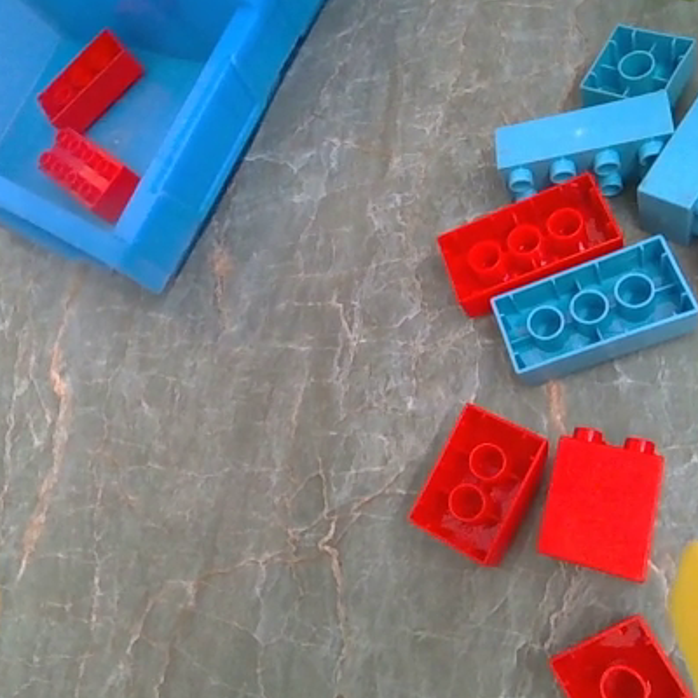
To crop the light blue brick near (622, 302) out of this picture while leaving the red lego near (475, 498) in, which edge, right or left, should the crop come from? Right.
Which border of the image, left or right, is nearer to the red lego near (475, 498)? Right.
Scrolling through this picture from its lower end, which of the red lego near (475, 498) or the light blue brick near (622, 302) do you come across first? The red lego.
